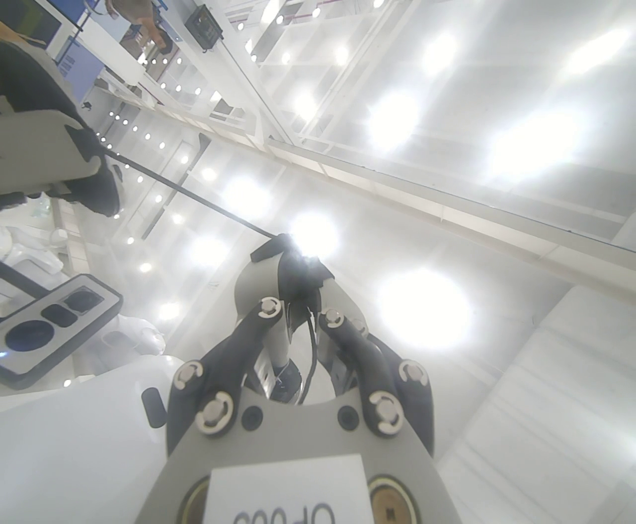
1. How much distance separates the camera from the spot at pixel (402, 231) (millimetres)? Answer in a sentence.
From where the picture was taken, the spot at pixel (402, 231) is about 2849 millimetres away.
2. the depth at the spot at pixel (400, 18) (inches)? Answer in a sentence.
In this image, the depth of the spot at pixel (400, 18) is roughly 136.0 inches.
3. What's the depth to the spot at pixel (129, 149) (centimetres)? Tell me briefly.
The depth of the spot at pixel (129, 149) is 607.4 centimetres.
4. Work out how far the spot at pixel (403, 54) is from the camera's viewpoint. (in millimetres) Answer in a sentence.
In camera coordinates, the spot at pixel (403, 54) has a depth of 3347 millimetres.
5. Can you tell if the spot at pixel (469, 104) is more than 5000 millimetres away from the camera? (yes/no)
no
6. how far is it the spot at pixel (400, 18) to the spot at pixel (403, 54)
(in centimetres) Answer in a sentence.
The direct distance between the spot at pixel (400, 18) and the spot at pixel (403, 54) works out to 67.4 centimetres.
